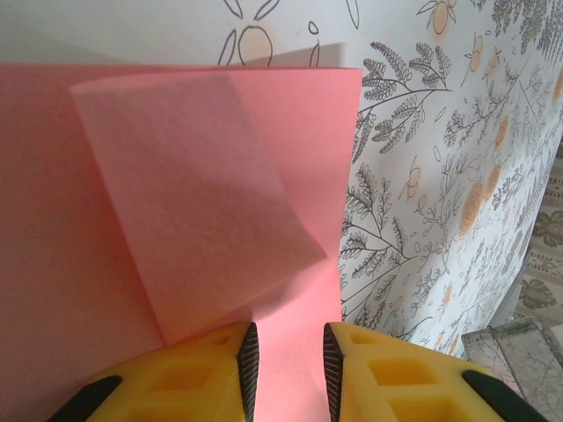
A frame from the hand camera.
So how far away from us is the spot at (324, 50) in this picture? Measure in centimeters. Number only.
8.5

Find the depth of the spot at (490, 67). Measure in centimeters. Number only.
17.6

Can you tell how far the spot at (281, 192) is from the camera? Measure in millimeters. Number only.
85

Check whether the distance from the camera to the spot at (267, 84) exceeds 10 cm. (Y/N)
N

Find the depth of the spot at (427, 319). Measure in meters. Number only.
0.228

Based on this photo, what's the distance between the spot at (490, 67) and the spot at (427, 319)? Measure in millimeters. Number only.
157

